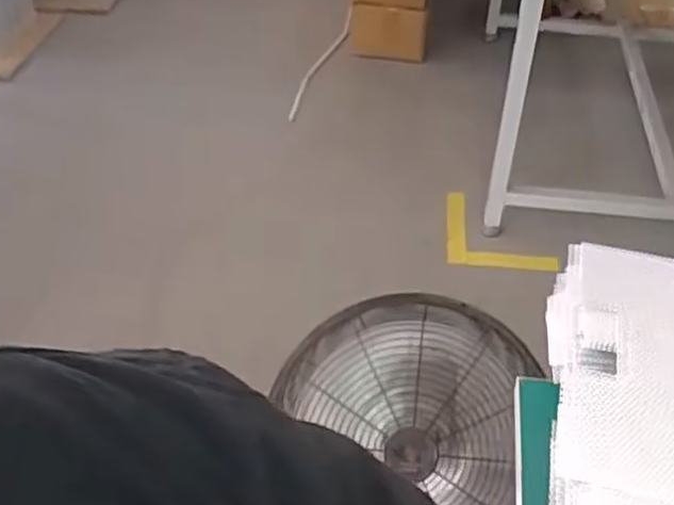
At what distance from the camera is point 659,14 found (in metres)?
2.516

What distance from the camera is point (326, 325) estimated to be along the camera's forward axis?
1.164m

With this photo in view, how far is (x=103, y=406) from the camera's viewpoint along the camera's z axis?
0.260 metres

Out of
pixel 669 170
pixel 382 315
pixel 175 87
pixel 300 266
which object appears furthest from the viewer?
pixel 175 87

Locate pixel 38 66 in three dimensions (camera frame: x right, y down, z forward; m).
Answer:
(-0.835, -0.532, 2.221)

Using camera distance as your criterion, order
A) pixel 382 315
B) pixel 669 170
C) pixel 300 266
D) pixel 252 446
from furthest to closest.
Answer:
1. pixel 300 266
2. pixel 669 170
3. pixel 382 315
4. pixel 252 446

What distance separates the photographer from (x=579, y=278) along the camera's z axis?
63.4 centimetres

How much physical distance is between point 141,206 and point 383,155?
0.730m

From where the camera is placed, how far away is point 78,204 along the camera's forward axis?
83.10 inches

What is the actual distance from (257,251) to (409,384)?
100.5 cm

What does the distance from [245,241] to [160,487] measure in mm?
1803

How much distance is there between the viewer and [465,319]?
3.659 ft

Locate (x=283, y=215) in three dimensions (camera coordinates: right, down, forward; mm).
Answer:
(-135, -100, 2021)

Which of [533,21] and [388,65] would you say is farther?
[388,65]

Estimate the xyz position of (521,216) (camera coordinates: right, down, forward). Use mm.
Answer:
(466, -90, 1802)

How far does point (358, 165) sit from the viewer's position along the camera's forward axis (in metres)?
2.248

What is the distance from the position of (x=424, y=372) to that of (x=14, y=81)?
1.642 metres

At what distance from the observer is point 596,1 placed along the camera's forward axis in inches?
91.50

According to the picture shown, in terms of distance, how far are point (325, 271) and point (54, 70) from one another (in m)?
0.992

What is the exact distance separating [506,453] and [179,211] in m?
1.267

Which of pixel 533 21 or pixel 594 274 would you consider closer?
pixel 594 274

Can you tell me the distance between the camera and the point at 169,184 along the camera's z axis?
2.078 m
